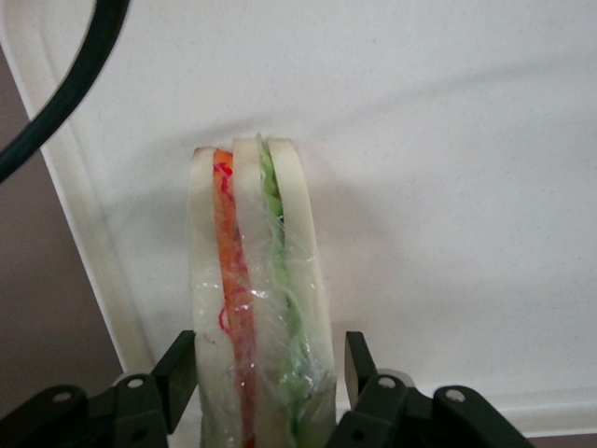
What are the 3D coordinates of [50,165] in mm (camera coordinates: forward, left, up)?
(174, 121, 31)

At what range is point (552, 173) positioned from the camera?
16.3 cm

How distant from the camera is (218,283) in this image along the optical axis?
0.128 metres

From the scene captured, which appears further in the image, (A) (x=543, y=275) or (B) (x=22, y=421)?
(A) (x=543, y=275)

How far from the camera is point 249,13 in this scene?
15.4 centimetres

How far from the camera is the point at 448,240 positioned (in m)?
0.176

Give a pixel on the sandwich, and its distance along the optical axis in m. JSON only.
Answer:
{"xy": [256, 299], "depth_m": 0.127}

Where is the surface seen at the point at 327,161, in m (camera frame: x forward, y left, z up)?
(0.170, -0.013, 0.031)

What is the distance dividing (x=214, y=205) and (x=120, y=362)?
0.144 m

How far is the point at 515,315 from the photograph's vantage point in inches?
7.27

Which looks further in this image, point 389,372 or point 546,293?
point 546,293

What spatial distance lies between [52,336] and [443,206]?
232 millimetres

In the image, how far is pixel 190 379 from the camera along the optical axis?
0.142m

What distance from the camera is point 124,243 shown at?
0.624 ft

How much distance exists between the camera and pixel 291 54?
15.8 cm

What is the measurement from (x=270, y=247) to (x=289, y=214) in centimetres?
1.4

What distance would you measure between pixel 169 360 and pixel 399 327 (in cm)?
11.8

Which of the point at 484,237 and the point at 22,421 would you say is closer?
the point at 22,421
